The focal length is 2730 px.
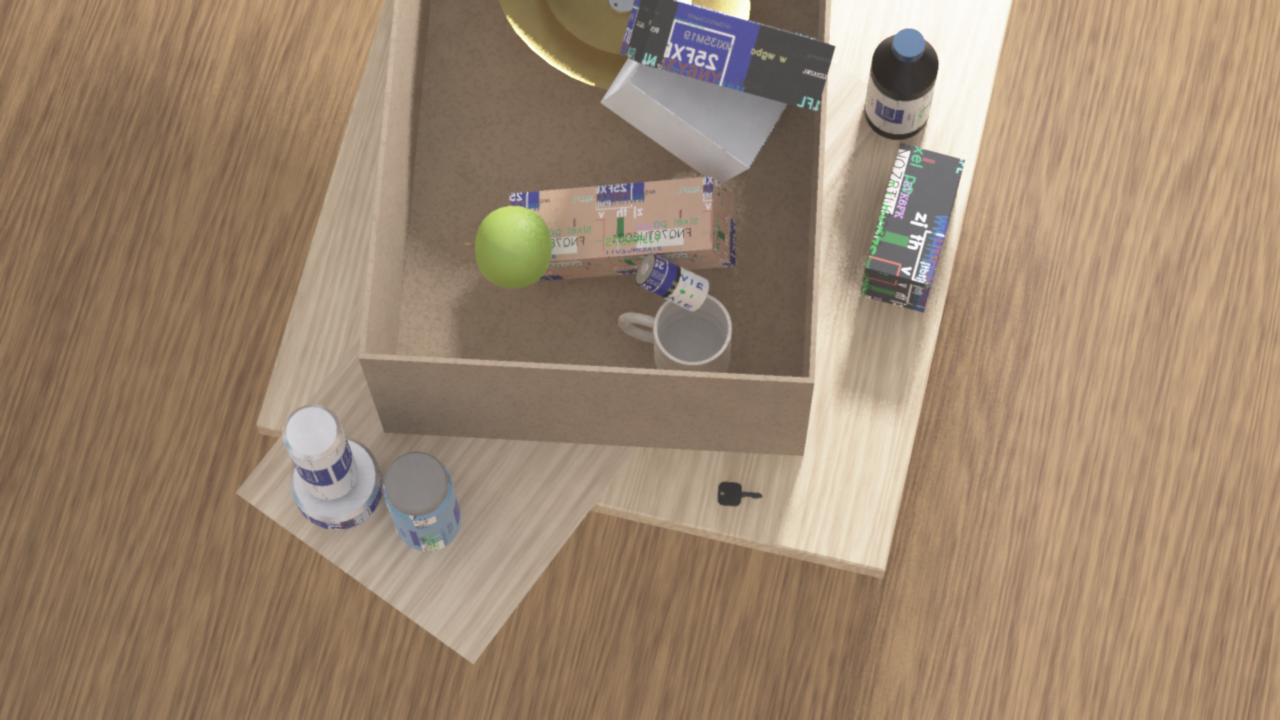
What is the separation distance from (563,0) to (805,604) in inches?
41.51

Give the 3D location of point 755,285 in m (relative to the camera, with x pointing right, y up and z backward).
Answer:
(0.112, 0.072, -2.639)

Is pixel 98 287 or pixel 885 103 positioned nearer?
pixel 885 103

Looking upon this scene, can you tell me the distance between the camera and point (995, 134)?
3610 millimetres

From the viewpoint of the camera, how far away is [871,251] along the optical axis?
257.1cm

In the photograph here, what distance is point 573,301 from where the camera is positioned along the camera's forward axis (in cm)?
263.7

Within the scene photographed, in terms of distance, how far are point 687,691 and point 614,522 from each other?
23.5 centimetres

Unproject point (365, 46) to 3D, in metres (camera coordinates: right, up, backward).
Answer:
(-0.369, 0.421, -3.665)

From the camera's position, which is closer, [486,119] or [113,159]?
[486,119]

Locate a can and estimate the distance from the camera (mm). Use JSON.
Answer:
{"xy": [320, 451], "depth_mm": 2418}

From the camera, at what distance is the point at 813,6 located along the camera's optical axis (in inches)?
107.65

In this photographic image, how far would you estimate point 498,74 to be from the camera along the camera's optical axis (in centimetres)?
271.5

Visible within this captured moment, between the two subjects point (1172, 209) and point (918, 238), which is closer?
point (918, 238)

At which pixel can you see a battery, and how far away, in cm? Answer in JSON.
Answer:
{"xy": [672, 282], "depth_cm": 250.9}

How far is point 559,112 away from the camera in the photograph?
2.701m

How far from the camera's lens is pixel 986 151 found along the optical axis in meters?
3.602

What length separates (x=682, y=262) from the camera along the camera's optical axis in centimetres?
256.3

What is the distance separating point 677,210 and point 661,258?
0.052 m

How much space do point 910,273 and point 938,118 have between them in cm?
21.1
